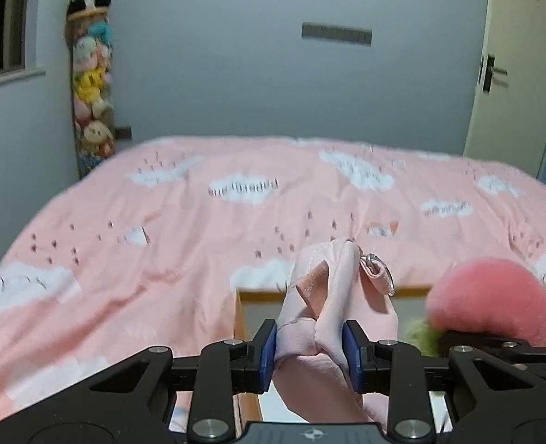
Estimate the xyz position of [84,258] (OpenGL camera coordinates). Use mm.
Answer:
(-328, -56, -533)

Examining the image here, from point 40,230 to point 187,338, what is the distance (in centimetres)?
45.4

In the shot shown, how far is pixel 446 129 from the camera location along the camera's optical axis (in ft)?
6.711

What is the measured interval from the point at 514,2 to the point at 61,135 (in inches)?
117.93

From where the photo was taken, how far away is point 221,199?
2.510 ft

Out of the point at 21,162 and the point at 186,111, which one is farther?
the point at 186,111

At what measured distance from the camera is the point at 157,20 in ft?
5.787

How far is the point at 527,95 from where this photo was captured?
182.4 cm

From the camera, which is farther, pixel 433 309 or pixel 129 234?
pixel 129 234

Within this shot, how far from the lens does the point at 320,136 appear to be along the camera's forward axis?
6.919 ft

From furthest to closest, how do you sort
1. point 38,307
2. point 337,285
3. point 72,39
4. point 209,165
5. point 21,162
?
point 72,39
point 21,162
point 209,165
point 38,307
point 337,285

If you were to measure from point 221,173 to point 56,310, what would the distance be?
0.554 metres

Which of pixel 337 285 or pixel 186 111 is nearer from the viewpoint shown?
pixel 337 285

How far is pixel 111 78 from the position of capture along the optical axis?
1.879 m

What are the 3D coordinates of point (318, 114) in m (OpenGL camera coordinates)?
(0.272, 0.667, -2.055)

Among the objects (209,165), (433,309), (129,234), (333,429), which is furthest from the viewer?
(209,165)

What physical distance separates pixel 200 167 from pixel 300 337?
798 mm

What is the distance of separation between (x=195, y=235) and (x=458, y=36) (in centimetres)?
210.6

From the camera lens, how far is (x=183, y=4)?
5.686 ft

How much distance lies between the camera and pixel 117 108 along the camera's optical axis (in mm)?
2014

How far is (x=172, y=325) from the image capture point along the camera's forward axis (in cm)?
38.4

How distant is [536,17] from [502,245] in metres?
2.185

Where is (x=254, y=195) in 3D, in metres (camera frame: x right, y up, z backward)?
(-0.043, 0.060, -0.785)
